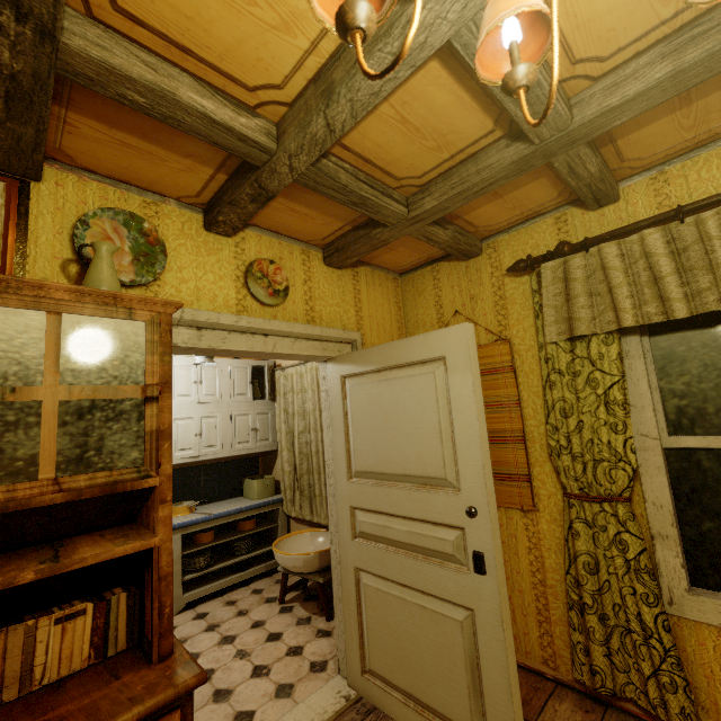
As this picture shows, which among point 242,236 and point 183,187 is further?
point 242,236

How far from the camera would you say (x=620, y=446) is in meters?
1.93

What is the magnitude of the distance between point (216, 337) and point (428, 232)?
143cm

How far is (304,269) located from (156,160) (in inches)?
41.1

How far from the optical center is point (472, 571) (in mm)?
1706

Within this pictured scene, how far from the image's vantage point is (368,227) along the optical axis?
7.53ft

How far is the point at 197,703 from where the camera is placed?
2.27 meters

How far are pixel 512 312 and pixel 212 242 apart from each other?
197cm

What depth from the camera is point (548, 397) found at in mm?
2209

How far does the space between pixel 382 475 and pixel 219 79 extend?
2.00m

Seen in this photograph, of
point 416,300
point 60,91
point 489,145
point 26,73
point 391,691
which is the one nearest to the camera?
point 26,73

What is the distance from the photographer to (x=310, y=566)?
312cm

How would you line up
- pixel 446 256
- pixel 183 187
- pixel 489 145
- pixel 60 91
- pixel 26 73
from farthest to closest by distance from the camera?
pixel 446 256
pixel 183 187
pixel 489 145
pixel 60 91
pixel 26 73

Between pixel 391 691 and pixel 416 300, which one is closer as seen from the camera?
pixel 391 691

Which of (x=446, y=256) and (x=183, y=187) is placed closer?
(x=183, y=187)

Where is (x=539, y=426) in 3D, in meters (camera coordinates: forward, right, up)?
(2.34, 1.16, -0.43)

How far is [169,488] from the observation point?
4.26 feet

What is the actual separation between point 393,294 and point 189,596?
3432 mm

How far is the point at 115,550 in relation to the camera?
116cm

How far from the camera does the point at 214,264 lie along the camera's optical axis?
2.03 metres

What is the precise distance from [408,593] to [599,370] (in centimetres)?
162

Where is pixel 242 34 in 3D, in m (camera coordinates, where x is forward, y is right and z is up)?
(1.13, -0.37, 1.03)

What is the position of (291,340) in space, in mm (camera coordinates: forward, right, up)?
(2270, -436, 124)
